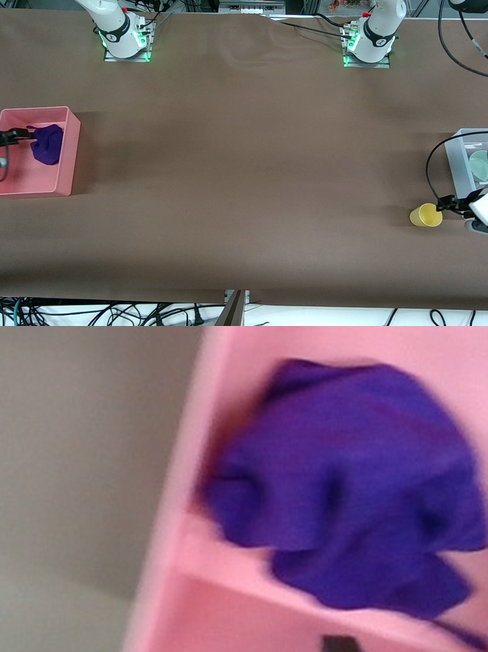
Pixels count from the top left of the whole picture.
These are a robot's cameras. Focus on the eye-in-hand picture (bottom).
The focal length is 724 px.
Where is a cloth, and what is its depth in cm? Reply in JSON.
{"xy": [353, 487], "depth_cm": 36.1}
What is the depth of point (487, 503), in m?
0.401
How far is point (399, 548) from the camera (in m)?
0.401
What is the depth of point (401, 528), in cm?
39.5
